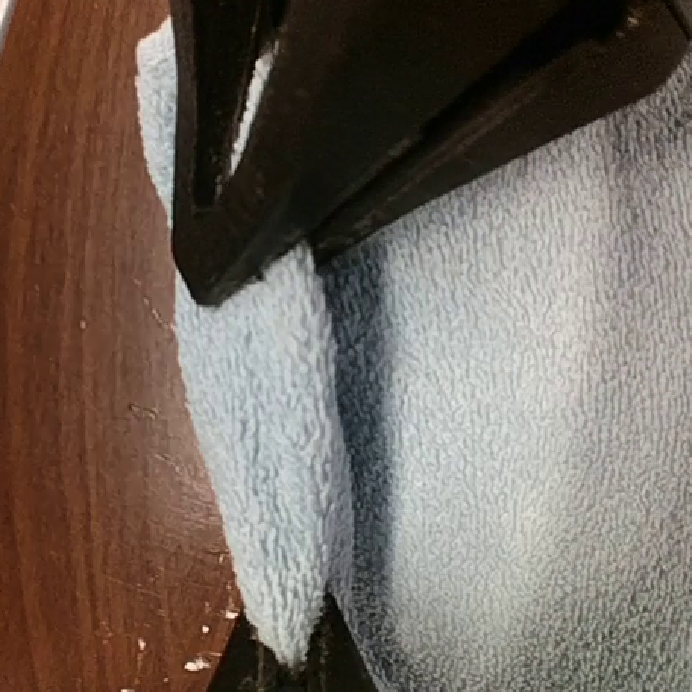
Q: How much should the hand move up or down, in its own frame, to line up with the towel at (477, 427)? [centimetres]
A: Shift 3.9 cm up.
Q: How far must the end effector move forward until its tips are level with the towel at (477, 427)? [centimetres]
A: The towel at (477, 427) is 1.0 cm ahead.
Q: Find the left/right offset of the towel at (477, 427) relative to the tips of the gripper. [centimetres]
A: 3.2 cm to the right, approximately.
